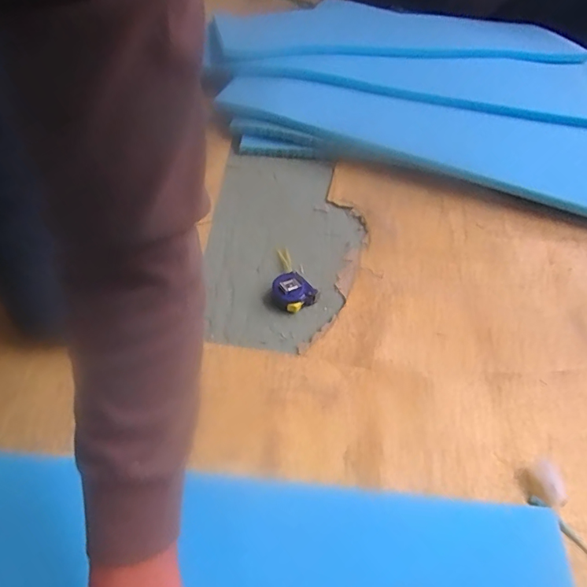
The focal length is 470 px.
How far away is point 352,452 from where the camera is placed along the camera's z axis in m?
0.538

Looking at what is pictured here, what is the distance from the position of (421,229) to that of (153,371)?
628 millimetres

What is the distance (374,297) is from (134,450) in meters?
0.474

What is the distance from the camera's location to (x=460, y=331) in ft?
2.207

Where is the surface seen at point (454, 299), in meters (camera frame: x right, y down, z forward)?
(0.246, 0.009, 0.712)

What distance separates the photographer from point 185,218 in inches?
11.09

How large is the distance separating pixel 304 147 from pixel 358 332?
460mm

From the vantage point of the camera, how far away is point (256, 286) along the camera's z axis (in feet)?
2.345

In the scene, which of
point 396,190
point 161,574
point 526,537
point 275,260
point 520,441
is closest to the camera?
point 161,574

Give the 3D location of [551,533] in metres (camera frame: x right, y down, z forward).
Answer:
(0.262, 0.244, 0.473)

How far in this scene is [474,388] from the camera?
616 millimetres

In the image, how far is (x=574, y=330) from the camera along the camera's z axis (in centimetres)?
67.7

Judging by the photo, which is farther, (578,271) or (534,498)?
(578,271)

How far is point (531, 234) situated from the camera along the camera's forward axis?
2.665ft

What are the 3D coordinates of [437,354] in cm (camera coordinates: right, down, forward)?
(19.9, 8.4, 64.6)

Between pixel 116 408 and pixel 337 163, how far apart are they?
74.8cm

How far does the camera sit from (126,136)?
23.2 centimetres

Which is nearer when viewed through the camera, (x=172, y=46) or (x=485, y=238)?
(x=172, y=46)

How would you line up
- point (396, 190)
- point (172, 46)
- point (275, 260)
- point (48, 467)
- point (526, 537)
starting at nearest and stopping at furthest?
point (172, 46) → point (526, 537) → point (48, 467) → point (275, 260) → point (396, 190)

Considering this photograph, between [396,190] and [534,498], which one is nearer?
[534,498]

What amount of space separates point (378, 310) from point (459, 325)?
0.120m

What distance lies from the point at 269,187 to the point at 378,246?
0.819 ft

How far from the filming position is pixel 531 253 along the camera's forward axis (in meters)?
0.779
